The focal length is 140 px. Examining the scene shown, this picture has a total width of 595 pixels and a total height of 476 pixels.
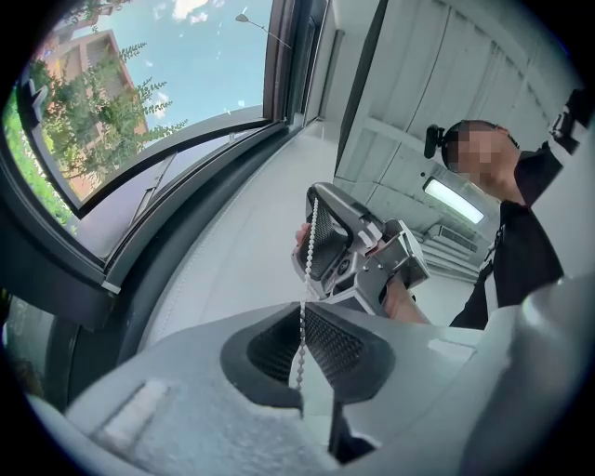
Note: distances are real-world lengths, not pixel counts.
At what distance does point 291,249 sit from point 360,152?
161.4 centimetres

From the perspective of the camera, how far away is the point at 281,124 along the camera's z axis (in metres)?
0.49

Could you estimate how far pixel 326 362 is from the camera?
7.7 cm

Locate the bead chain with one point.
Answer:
(307,271)

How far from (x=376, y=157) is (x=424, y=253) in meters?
1.61

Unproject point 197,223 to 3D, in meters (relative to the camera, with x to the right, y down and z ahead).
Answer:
(-0.188, -0.024, 0.233)

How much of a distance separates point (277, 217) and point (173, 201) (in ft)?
0.66

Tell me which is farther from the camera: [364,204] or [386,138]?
[364,204]

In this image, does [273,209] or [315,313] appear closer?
[315,313]

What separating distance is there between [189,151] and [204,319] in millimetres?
486

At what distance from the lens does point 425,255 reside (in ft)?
5.61

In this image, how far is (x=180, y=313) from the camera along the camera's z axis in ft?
0.53

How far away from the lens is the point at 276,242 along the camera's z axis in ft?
0.84

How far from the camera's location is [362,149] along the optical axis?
1309mm

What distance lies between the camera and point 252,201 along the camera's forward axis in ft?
1.04

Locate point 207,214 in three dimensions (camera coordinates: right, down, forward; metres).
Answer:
(-0.179, -0.044, 0.254)

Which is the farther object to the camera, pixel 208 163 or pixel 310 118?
pixel 310 118

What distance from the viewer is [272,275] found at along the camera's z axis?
0.22 metres
